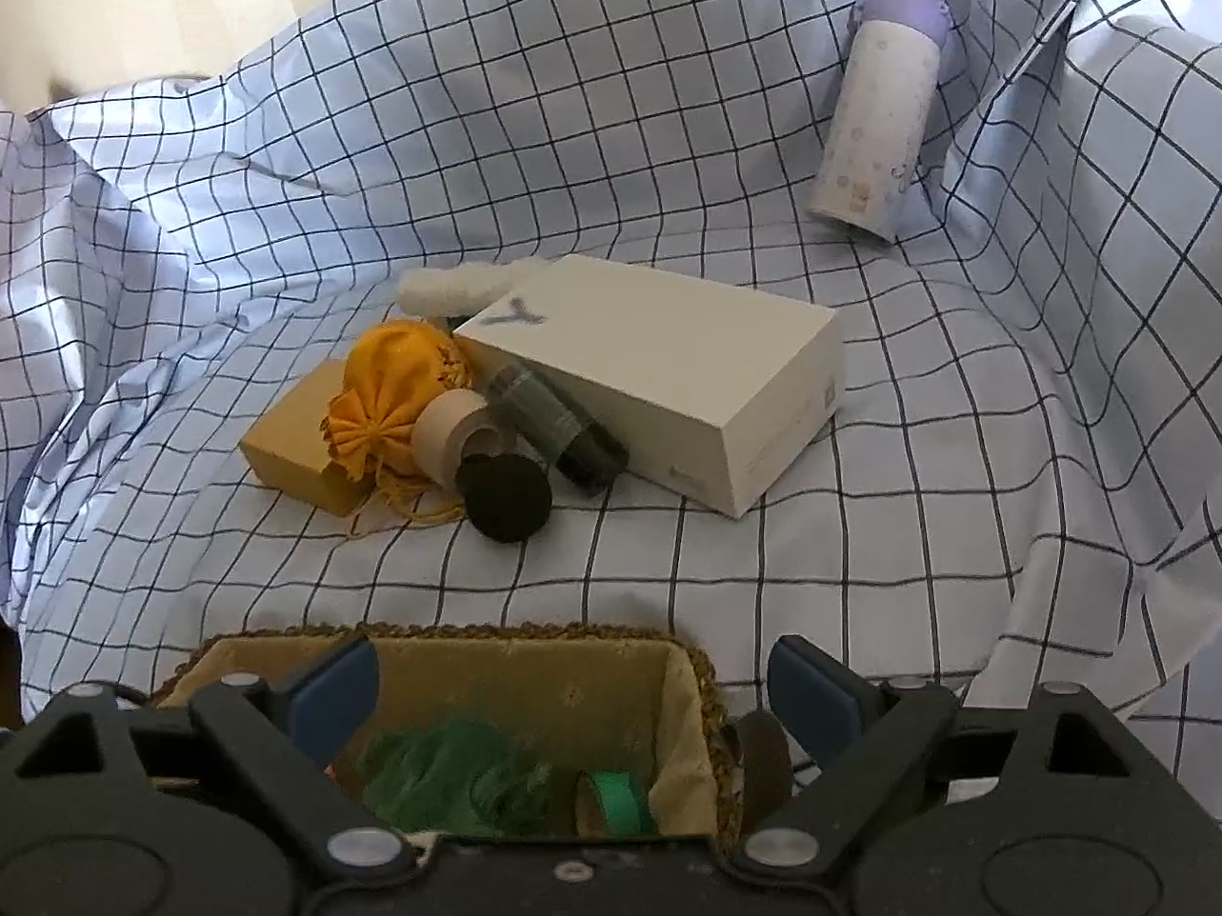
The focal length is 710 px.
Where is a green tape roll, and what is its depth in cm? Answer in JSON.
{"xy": [610, 799], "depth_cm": 23.8}
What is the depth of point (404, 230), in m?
0.574
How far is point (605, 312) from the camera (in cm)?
34.2
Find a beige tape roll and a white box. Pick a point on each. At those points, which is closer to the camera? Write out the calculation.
Beige tape roll: at (456, 425), depth ≈ 32.4 cm
White box: at (715, 382), depth ≈ 27.8 cm
Comparison: 27.8 < 32.4
Closer: white box
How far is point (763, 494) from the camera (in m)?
0.298
